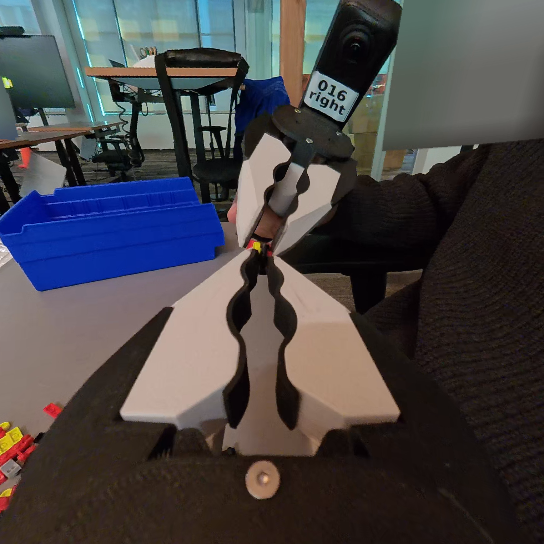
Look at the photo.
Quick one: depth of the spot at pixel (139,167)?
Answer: Approximately 491.0 centimeters.
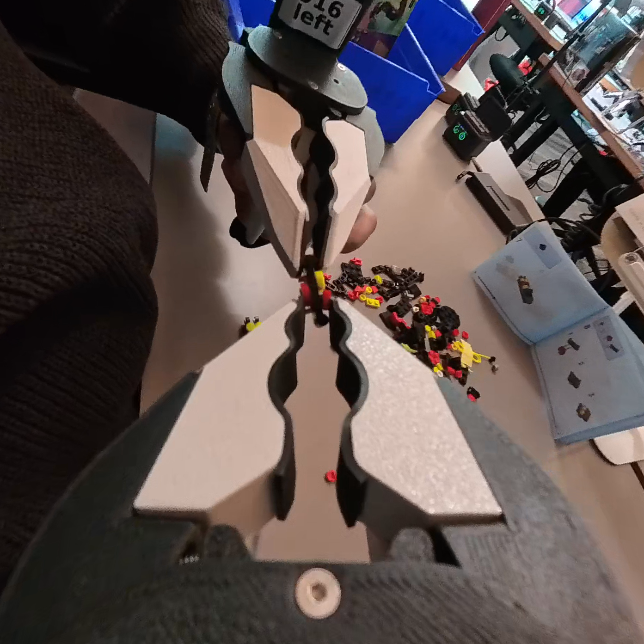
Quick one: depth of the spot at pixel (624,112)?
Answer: Approximately 202.4 centimeters.
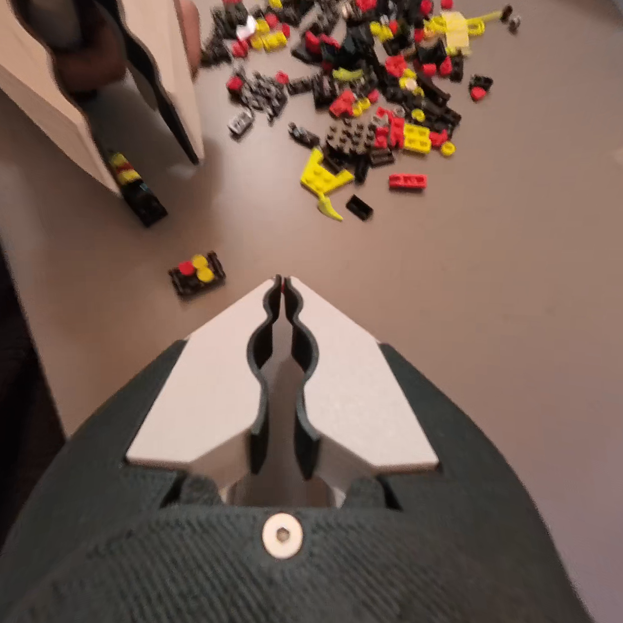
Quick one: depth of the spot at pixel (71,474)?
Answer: Approximately 5.8 centimeters.
